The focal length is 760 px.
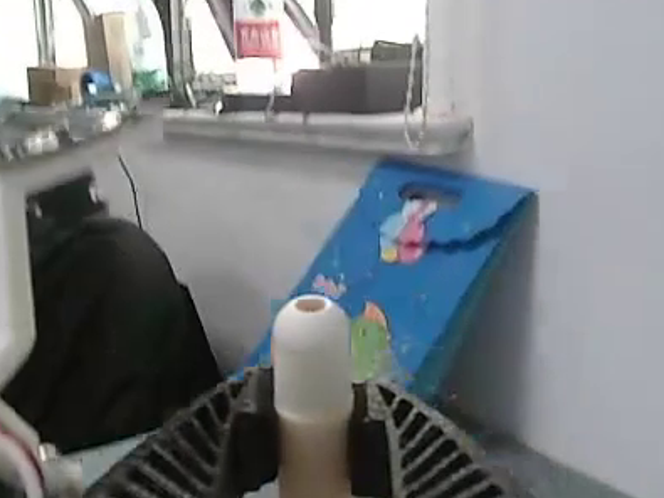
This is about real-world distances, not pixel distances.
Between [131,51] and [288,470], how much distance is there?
4.907 ft

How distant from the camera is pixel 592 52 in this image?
548mm

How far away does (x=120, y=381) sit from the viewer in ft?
2.624

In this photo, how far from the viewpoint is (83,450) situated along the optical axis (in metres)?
0.774

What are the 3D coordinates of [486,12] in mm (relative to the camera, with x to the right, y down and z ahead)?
(129, -198, 629)

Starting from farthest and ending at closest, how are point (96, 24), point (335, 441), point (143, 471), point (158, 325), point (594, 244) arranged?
point (96, 24) → point (158, 325) → point (594, 244) → point (335, 441) → point (143, 471)

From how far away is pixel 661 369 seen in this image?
522 mm

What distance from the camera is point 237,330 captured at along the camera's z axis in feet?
3.485

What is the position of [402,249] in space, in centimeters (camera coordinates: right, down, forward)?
(6.1, 0.1, 65.1)

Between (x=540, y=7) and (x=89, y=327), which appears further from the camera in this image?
(x=89, y=327)

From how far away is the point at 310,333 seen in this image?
0.118m

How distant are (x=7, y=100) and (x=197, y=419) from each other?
225.3 centimetres

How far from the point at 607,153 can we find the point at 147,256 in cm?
54.9

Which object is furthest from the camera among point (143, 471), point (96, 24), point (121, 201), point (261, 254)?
point (96, 24)

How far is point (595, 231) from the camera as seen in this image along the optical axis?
0.556 metres

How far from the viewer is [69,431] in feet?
2.613

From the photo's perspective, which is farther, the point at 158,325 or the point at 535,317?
the point at 158,325

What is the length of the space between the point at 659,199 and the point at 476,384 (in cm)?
24.4

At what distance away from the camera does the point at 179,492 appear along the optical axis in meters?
0.098

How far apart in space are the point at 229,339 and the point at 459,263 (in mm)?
560

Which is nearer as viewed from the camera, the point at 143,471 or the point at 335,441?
the point at 143,471

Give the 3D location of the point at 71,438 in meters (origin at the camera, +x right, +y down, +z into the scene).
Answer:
(-0.266, 0.194, 0.793)

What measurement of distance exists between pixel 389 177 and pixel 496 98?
0.141m
